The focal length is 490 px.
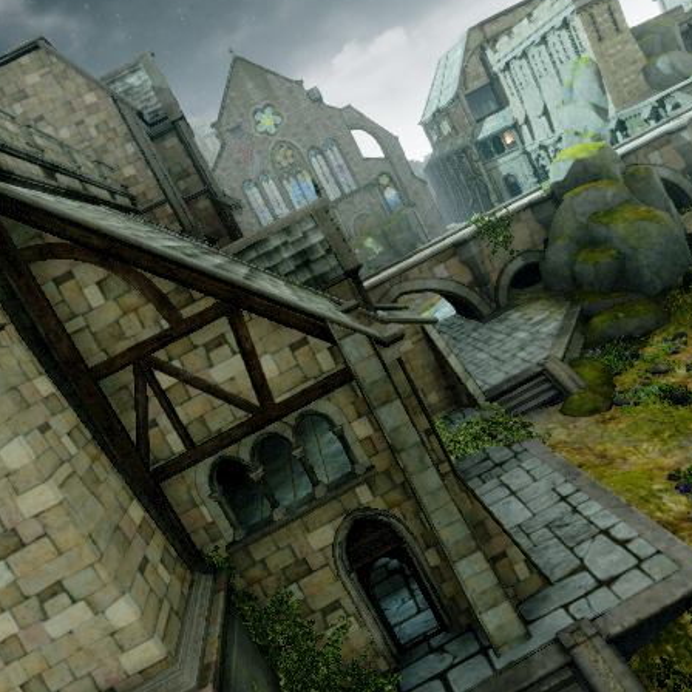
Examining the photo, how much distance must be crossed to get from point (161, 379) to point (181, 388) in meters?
0.43

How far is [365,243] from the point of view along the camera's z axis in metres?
56.7

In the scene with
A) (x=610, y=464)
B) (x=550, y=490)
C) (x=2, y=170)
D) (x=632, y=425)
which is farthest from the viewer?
(x=632, y=425)

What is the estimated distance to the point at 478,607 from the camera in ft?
35.9

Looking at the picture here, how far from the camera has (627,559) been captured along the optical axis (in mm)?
11607

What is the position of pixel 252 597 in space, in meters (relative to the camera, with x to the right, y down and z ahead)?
(-1.99, 5.21, 10.84)

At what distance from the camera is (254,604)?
11.0 metres

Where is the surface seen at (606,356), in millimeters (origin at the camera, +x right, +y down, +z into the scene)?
(10796, 309, 21462)

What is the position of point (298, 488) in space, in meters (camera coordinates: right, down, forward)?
(-1.17, 3.40, 12.31)

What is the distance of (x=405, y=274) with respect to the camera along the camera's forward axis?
2814 centimetres

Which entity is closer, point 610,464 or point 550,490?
point 550,490

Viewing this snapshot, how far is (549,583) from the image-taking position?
466 inches

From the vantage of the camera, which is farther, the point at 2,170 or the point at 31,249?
the point at 2,170

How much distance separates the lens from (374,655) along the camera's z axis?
11.7 metres

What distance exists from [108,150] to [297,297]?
15007mm

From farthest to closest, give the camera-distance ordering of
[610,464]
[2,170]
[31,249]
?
[610,464] → [2,170] → [31,249]

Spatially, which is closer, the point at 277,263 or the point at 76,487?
the point at 76,487

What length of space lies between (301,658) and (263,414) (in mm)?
5498

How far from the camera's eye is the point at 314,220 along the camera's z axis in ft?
67.7

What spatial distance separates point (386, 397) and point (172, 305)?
15.4 feet

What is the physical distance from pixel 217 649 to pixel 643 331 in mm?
21038

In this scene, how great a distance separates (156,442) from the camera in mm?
9979

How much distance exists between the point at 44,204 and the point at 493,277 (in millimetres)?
24902
